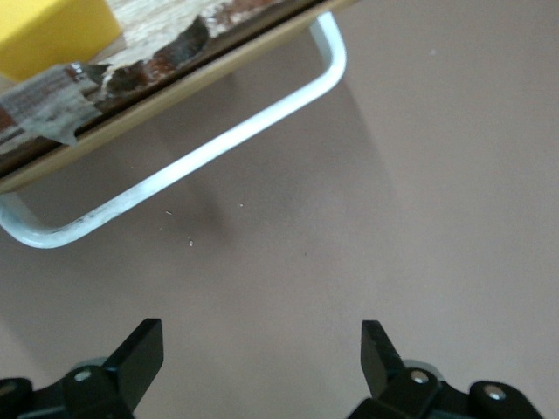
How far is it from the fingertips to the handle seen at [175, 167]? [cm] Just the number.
9.2
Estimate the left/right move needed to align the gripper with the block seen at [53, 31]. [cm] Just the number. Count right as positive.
-7.5
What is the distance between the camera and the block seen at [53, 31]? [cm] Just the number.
12.5
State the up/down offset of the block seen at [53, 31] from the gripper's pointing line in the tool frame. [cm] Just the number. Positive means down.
-13.3
